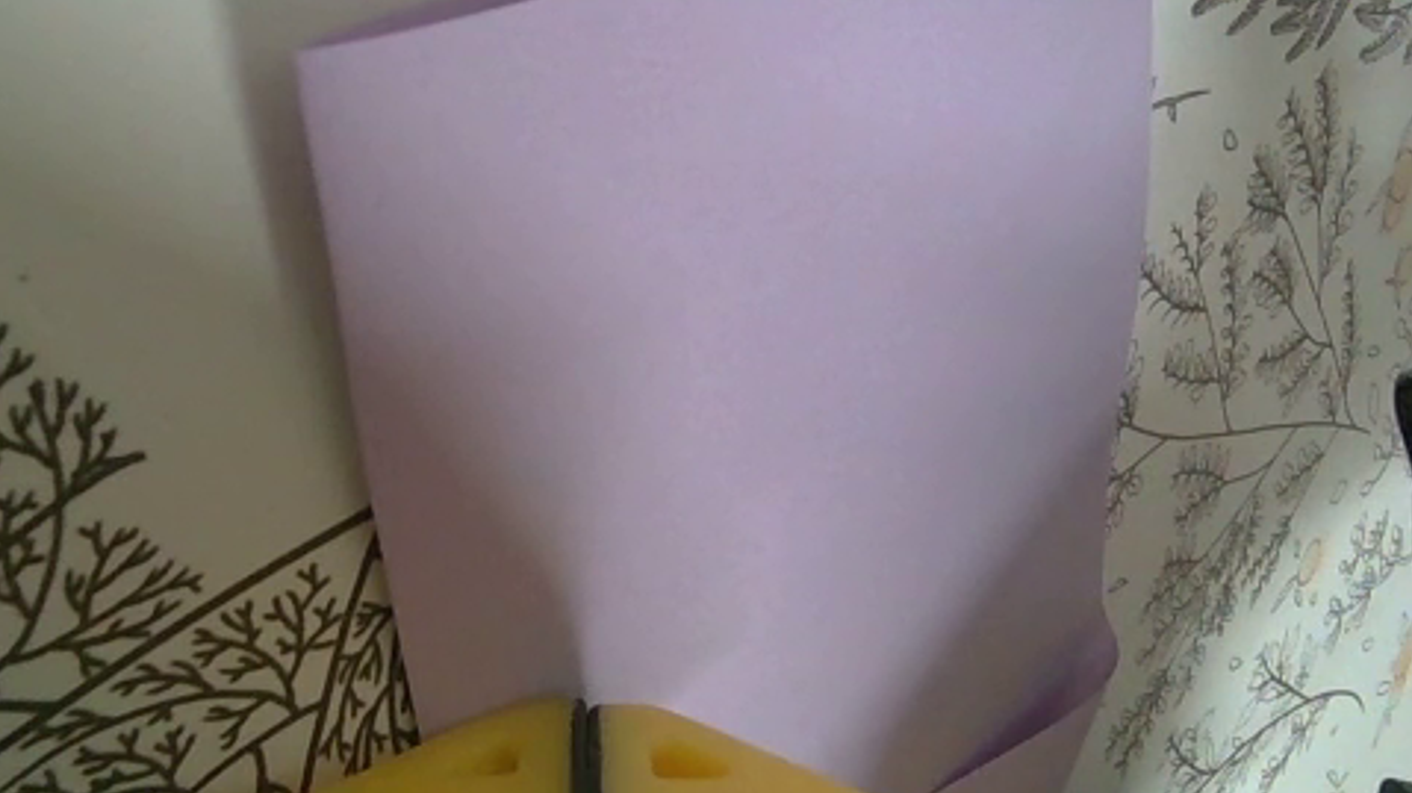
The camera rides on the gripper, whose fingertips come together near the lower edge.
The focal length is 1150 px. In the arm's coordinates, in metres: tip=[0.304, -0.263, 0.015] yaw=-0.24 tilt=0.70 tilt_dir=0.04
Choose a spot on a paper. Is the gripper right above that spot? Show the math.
Paper: at (738, 243)
Spot straight below the gripper: (567, 749)
Gap right in the picture ≈ 0.017 m
Gap up in the picture ≈ 0.040 m
Picture right, in the arm's axes = (cos(yaw), sin(yaw)) = (cos(-0.24), sin(-0.24)) = (0.971, -0.238)
Picture up, in the arm's axes = (-sin(yaw), cos(yaw)) = (0.238, 0.971)
Move = gap right × picture right + gap up × picture up = 0.017 × (0.971, -0.238) + 0.040 × (0.238, 0.971) = (0.026, 0.035) m
Goal = tip + move = (0.304, -0.263) + (0.026, 0.035) = (0.330, -0.228) m
Length of the move = √(0.026² + 0.035²) = 0.044 m
Lined up (within 0.02 m)? 0.044 ≥ 0.02, so no
